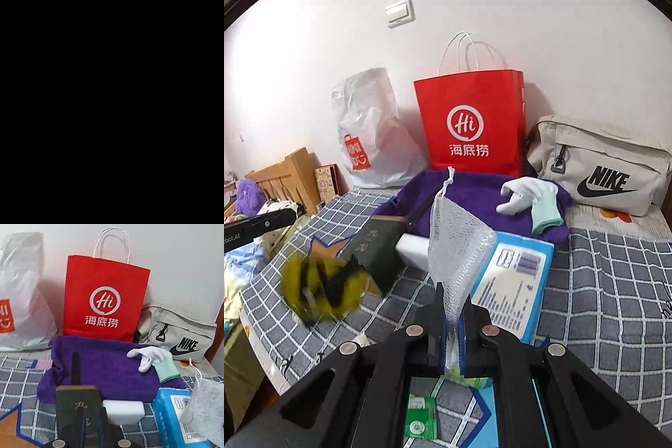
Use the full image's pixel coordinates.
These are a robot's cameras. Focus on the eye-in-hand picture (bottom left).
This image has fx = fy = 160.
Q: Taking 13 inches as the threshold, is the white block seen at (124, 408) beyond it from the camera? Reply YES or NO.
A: NO.
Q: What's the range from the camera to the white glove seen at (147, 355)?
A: Approximately 17.2 inches.
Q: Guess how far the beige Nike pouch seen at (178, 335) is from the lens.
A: Approximately 20.5 inches.
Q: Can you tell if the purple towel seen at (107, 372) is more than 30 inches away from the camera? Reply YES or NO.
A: NO.
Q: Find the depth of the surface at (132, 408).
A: Approximately 10.6 inches.
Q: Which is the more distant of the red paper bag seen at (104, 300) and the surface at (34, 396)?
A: The red paper bag seen at (104, 300).
